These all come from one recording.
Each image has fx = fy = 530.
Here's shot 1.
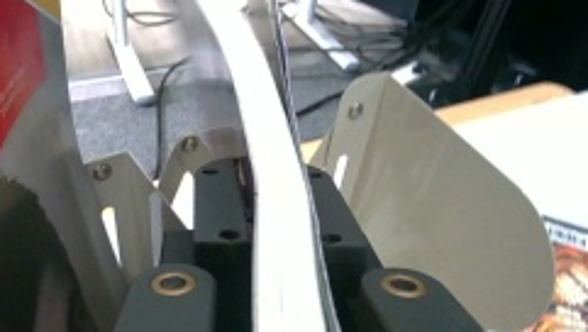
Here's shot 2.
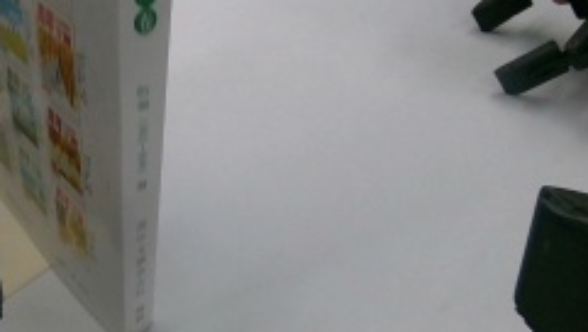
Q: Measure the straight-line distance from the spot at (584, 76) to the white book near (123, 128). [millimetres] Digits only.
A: 388
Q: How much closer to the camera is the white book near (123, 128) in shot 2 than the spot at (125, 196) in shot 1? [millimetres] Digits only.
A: 100
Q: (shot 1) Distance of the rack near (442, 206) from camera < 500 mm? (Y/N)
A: Y
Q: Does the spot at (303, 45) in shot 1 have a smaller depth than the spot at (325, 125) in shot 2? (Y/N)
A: N
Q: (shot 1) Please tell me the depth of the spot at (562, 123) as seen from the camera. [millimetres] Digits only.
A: 613
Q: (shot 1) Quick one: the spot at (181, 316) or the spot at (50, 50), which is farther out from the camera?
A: spot at (50, 50)
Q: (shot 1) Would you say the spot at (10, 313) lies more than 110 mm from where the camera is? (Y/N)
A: Y
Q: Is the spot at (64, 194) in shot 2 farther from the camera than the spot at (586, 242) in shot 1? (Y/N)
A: N
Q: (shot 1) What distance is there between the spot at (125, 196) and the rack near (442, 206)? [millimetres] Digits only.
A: 157
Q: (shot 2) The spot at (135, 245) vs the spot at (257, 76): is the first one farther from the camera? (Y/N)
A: N
